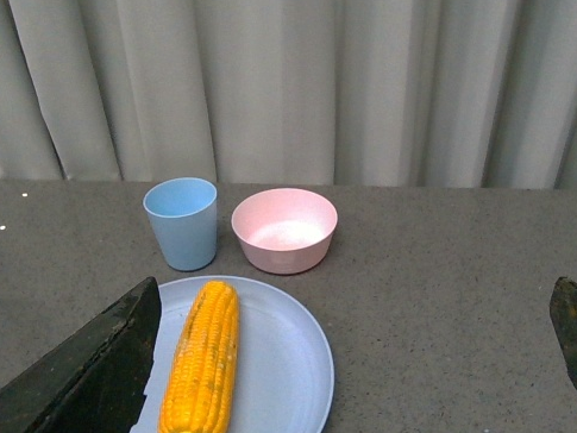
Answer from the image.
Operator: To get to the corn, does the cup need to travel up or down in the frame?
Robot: down
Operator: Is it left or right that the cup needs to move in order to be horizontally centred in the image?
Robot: right
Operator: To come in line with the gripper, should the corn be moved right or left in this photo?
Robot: right
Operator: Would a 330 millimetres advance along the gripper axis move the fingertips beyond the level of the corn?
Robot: Yep
